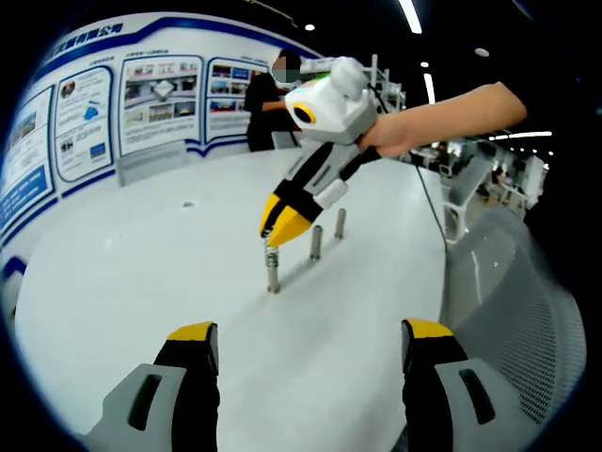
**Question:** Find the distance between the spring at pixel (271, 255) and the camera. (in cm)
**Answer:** 22.5 cm

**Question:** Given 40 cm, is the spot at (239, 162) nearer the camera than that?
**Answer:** Nope

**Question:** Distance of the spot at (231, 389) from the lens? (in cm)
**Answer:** 13.5 cm

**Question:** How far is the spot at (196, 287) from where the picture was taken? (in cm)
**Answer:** 24.1 cm

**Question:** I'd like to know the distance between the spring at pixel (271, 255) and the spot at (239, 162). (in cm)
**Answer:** 88.1 cm

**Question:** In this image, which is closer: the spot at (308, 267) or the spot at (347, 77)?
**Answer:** The spot at (347, 77)

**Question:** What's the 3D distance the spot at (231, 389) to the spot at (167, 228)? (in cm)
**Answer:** 36.3 cm

